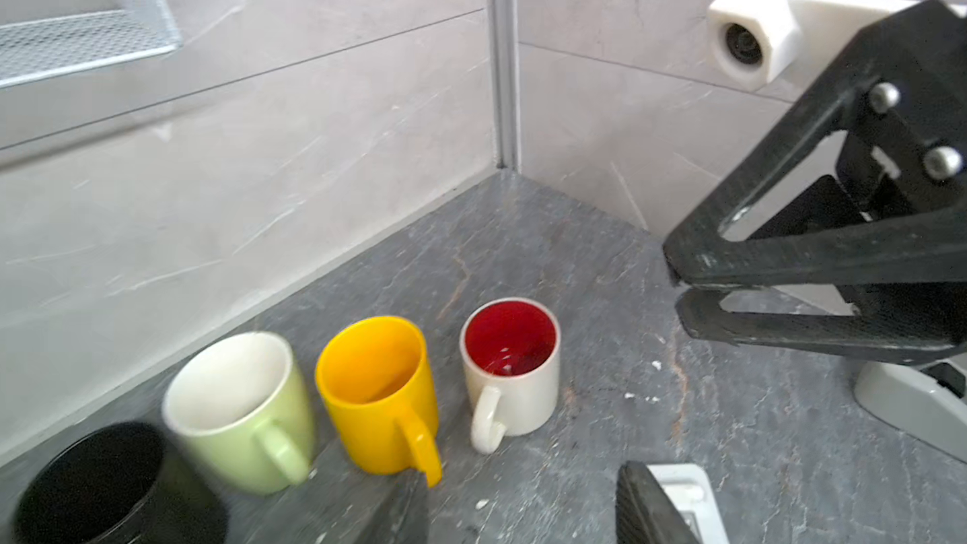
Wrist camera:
1. Would a robot be mistaken if it reported that the handle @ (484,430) appears right of the light green mug @ (264,427) in the camera image?
no
2. Assuming grippers parked at each side edge of the image and the closer one picks things up, will the right gripper pick up the light green mug @ (264,427)?
no
